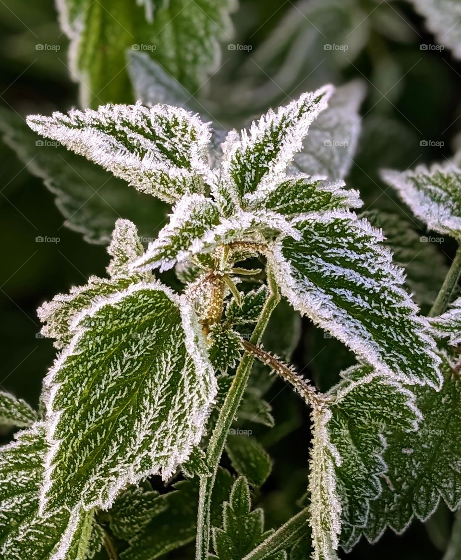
Seen from the camera, the hairy plant stem located at (x=288, y=375) lies at a depth of 0.160 m.
Seen from the camera, the point at (x=264, y=158) lies at a depth of 0.153 m.
Seen from the camera, the point at (x=136, y=134) lies at a depth of 0.153 m.
